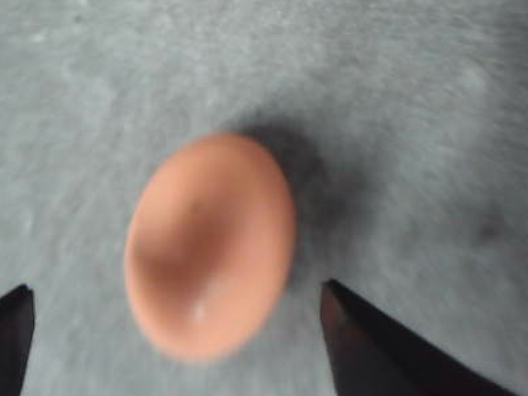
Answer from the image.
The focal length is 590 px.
(1) Planning a pinch grasp on the egg: how wide is it, in centimetres? Answer in JSON.
Solution: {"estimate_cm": 4.2}
(2) What is the distance between the camera and the egg, in centimetres? Answer in JSON.
Solution: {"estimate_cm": 14.3}
